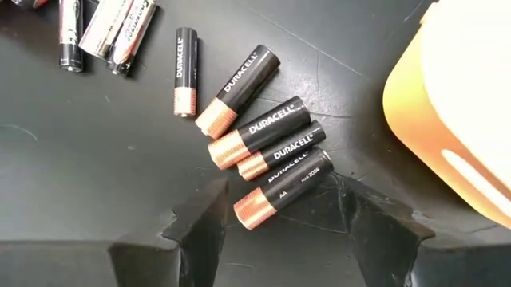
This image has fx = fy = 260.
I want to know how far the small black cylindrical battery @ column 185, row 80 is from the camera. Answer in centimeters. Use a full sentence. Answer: The distance from the camera to the small black cylindrical battery @ column 185, row 80 is 13.0 cm.
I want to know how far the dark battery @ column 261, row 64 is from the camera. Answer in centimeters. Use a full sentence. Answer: The distance from the camera to the dark battery @ column 261, row 64 is 12.4 cm.
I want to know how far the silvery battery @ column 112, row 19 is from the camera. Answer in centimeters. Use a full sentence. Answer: The distance from the camera to the silvery battery @ column 112, row 19 is 13.5 cm.
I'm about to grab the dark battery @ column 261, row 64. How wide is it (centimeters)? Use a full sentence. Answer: Measured across, the dark battery @ column 261, row 64 comes to 1.3 cm.
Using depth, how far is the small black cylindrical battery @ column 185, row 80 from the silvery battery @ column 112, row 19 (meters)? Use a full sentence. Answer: The distance from the small black cylindrical battery @ column 185, row 80 to the silvery battery @ column 112, row 19 is 0.052 m.
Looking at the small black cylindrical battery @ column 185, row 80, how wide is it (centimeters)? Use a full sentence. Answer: For the small black cylindrical battery @ column 185, row 80, the width is 1.0 cm.
